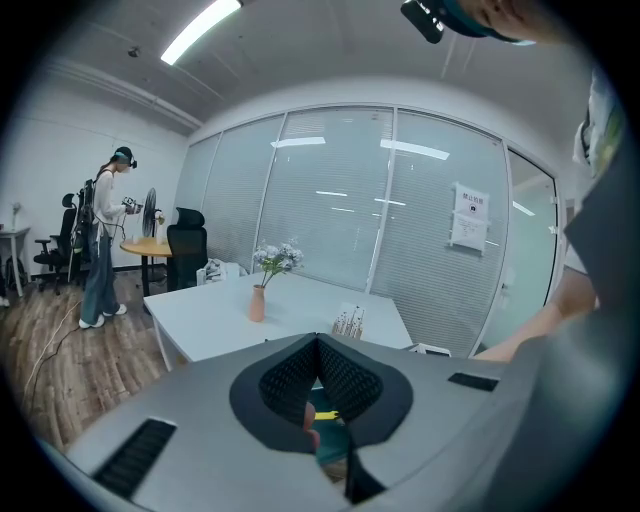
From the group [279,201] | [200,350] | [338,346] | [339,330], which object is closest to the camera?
[338,346]

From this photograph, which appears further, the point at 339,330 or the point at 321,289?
the point at 321,289

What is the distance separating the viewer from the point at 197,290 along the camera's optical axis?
0.603m

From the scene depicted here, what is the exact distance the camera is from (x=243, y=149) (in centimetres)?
152.6

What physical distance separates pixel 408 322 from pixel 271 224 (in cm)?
150.0

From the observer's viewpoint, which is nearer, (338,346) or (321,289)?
(338,346)

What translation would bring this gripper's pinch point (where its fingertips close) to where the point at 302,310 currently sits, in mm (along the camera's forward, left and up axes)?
(572, 94, -208)

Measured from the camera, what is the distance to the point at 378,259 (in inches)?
44.85

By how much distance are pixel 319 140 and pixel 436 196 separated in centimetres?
114.5

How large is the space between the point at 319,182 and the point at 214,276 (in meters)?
1.287

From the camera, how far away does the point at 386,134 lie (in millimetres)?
1050

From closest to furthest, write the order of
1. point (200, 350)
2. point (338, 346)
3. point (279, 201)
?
point (338, 346) < point (200, 350) < point (279, 201)

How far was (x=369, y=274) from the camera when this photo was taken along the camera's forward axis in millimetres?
1151

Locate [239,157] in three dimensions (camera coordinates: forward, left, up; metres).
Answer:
(1.546, 1.007, 1.212)

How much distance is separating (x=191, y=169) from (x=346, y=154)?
2.666 m

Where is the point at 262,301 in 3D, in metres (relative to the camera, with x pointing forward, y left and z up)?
(0.523, 0.215, -0.172)

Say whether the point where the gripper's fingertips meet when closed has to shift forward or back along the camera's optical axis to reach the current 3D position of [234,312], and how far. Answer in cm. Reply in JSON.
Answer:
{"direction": "forward", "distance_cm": 42.3}

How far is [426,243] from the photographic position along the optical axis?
1030mm

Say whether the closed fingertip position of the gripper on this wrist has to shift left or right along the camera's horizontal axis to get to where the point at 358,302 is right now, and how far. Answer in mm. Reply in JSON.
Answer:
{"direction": "right", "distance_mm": 231}

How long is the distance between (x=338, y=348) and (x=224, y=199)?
2.096 metres

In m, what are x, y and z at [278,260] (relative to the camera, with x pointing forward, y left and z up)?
(0.462, 0.133, -0.017)

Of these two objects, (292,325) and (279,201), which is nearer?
(292,325)

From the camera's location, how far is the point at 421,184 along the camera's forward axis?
1.011 m

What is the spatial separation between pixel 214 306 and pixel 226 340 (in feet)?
0.724

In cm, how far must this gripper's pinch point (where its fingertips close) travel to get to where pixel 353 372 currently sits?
4.9

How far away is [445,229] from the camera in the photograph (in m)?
0.978

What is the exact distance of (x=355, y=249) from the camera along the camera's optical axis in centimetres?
117.7
